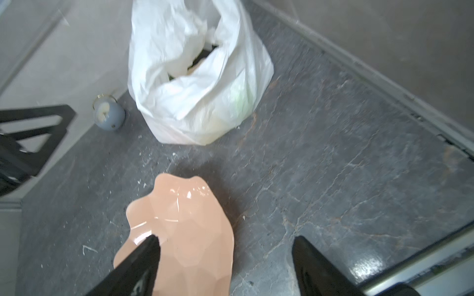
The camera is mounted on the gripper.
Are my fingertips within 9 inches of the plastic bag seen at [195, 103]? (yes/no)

yes

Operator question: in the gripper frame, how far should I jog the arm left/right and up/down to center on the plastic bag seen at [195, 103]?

left by 1.5 inches; up by 1.6 inches

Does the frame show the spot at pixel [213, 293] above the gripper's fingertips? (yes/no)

no

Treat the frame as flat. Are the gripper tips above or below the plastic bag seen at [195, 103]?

below

